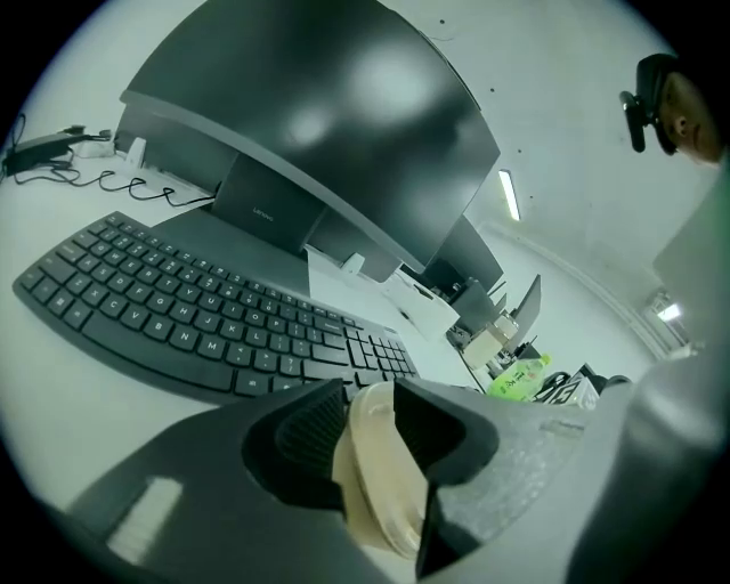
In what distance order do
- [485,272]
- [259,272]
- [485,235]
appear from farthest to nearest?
[485,235] → [485,272] → [259,272]

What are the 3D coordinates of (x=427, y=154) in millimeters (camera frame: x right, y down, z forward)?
(87, -198, 200)

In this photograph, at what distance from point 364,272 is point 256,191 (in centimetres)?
31.1

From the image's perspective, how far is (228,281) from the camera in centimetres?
13.3

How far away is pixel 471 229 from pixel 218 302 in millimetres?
952

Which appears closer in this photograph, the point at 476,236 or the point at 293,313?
the point at 293,313

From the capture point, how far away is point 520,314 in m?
0.541

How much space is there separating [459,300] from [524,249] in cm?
346.8

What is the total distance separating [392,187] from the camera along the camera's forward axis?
21.0 centimetres

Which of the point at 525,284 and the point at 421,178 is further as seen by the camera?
the point at 525,284

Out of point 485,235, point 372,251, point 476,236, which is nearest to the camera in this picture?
point 372,251

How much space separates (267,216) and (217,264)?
13.2 centimetres

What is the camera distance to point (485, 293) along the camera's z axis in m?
0.741

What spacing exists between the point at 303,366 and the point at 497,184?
3.847 metres

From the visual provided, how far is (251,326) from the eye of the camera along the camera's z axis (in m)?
0.118

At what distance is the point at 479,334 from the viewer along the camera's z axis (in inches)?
19.90

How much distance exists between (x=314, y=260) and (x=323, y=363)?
25.8 centimetres

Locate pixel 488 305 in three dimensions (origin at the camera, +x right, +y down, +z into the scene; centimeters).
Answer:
(66.1, 6.8, 81.4)

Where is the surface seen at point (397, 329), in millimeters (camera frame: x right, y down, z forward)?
(66, 77, 355)

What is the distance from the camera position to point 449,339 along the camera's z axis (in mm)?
571

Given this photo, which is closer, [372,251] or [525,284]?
[372,251]

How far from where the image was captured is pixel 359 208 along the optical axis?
0.685 feet

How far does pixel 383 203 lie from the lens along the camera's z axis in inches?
8.53
